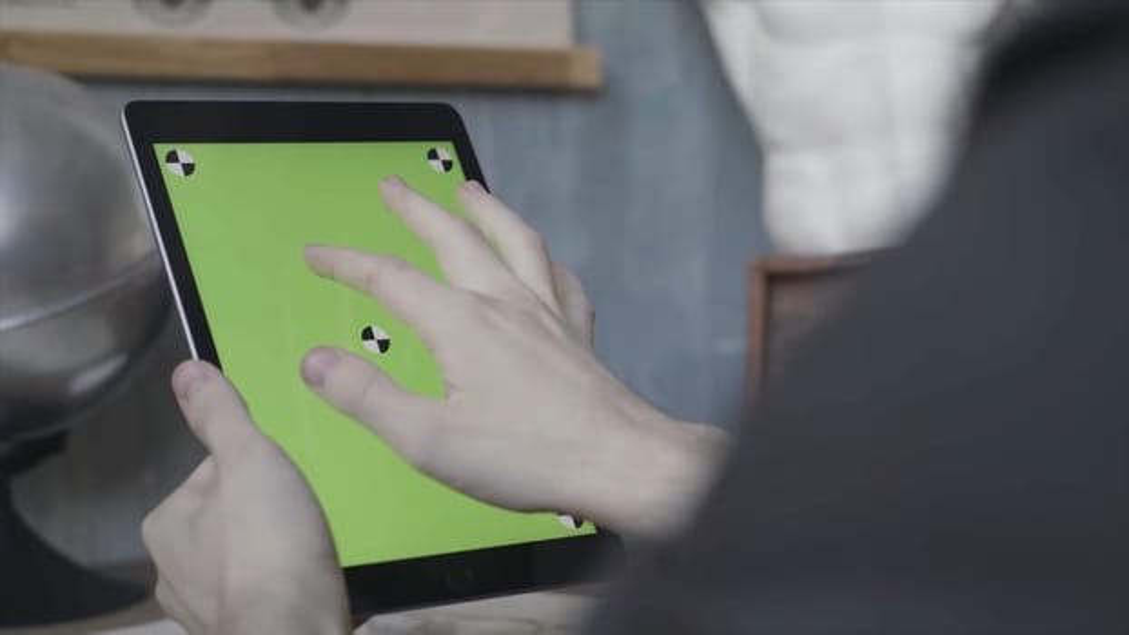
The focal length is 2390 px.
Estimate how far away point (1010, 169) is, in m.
0.47
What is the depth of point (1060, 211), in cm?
47.0
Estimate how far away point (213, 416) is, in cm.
89.3
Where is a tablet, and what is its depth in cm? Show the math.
Location: (287, 312)
Endpoints: (218, 102), (472, 595)
Span in pixels = √((472 − 218)² + (595 − 102)²) = 555 px
Physical span ≈ 23.5 cm
Depth = focal length × physical span / span in pixels = 2390 × 23.5 / 555 = 101.2 cm
